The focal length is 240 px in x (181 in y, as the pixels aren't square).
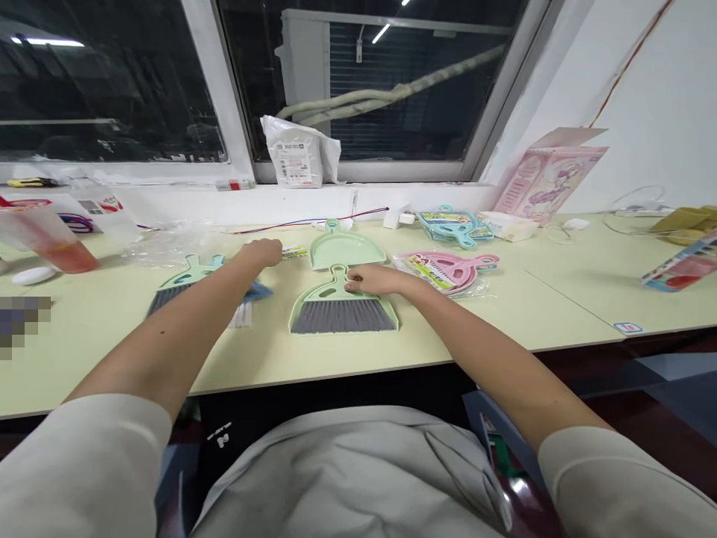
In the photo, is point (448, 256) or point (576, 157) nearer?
point (448, 256)

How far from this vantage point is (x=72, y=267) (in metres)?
0.46

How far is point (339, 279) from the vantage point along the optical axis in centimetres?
46.7

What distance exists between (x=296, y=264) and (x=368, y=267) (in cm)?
25.0

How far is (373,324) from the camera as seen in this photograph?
386 millimetres

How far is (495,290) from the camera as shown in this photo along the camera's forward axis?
0.52 meters

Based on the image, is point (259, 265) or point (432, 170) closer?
point (259, 265)

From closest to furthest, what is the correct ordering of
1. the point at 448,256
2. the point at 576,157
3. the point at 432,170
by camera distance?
the point at 448,256, the point at 576,157, the point at 432,170

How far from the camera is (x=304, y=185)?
676 mm

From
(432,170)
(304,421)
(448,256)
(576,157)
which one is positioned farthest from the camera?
(432,170)

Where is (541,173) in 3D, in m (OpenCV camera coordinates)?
(0.494, -0.344, 0.681)

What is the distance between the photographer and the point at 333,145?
1.945 feet

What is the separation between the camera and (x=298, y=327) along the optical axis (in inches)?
14.80

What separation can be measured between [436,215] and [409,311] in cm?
44.3

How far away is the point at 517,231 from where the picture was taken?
706mm

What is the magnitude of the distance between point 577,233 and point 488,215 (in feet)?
1.08

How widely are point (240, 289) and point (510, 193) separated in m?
0.86

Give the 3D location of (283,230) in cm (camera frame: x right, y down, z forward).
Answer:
(-23.2, -15.4, 71.3)

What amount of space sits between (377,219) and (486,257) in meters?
0.40

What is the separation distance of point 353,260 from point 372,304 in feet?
0.52

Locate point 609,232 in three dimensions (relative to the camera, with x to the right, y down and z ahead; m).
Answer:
(0.854, -0.165, 0.869)

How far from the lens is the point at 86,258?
0.48 metres
